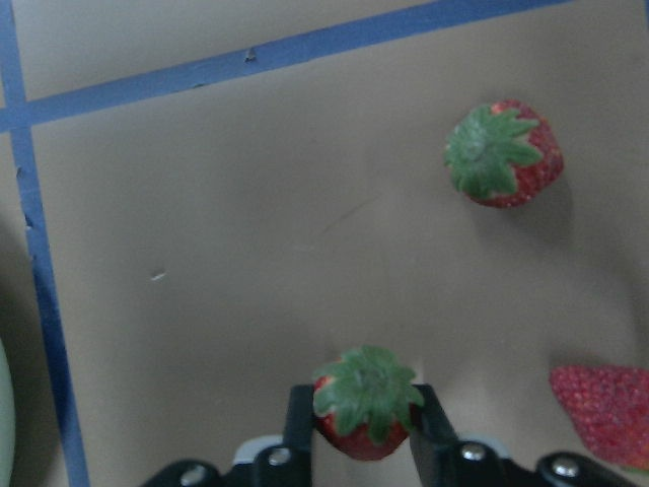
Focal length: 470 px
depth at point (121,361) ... 18.7 centimetres
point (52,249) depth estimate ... 19.1 centimetres
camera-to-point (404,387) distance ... 13.9 centimetres
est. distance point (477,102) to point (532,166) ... 4.0 centimetres
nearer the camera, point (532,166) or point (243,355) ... point (532,166)
